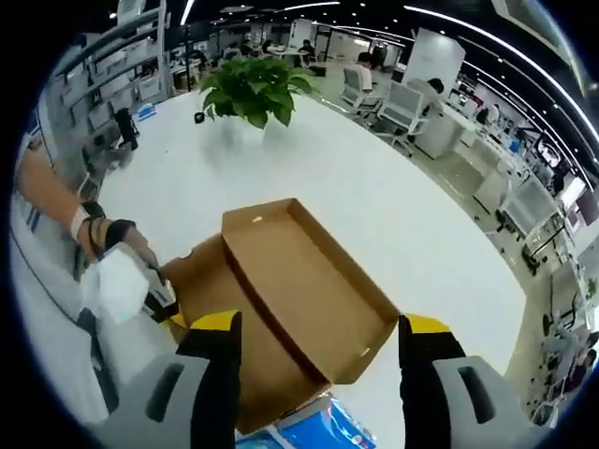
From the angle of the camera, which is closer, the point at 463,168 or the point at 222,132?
the point at 222,132

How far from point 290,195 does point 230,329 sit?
44.0 cm

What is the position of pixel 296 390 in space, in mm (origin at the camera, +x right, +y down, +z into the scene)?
(-27, 270, 245)

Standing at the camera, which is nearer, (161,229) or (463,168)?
(161,229)

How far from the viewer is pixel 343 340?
25.8 cm

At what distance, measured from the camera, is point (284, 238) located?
35.4 cm

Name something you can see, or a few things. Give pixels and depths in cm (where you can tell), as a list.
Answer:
- white table (375,196): 54.2 cm
- potted green plant (253,89): 35.4 cm
- box (310,280): 31.6 cm
- blue pack (314,427)

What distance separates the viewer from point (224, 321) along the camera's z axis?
0.09 m

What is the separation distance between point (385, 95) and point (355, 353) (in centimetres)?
263.3

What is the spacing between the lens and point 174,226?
39.9cm

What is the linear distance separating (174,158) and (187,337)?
2.341 ft

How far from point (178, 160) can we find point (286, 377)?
2.321ft

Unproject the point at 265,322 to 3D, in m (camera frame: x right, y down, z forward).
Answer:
(-0.083, 0.165, 0.312)

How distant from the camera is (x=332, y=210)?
488 millimetres

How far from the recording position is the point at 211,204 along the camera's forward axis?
0.45 meters

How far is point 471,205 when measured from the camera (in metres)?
1.90

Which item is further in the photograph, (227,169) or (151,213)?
(227,169)

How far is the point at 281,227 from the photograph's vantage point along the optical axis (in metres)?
0.37
